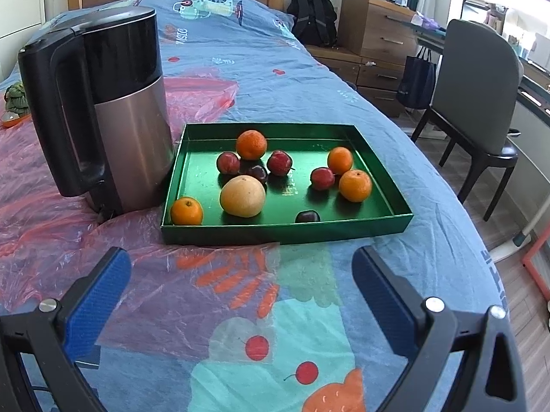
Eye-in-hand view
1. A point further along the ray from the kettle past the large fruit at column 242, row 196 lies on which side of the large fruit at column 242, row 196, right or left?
right
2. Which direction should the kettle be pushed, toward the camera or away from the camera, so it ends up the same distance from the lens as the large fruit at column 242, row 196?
away from the camera
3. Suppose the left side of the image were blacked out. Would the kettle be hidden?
yes
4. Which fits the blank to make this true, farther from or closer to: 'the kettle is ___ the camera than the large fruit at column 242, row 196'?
closer to
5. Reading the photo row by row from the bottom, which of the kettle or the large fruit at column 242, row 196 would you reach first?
the large fruit
